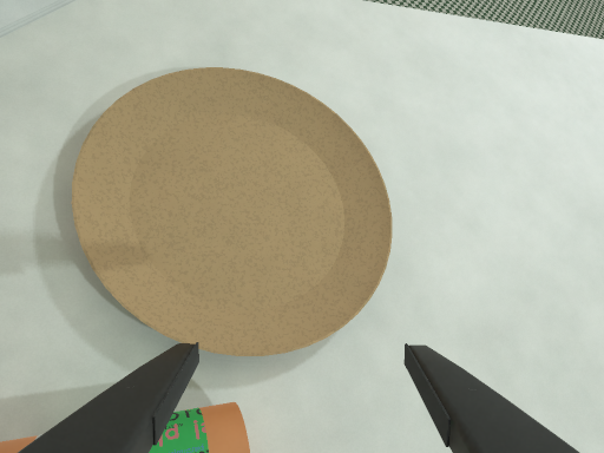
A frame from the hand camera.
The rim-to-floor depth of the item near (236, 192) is 1.3 cm.
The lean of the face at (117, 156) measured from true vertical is 65°.
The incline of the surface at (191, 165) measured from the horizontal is 0°.
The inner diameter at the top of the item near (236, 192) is 17.5 cm.
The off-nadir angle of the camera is 31°.
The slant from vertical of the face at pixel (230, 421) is 48°.
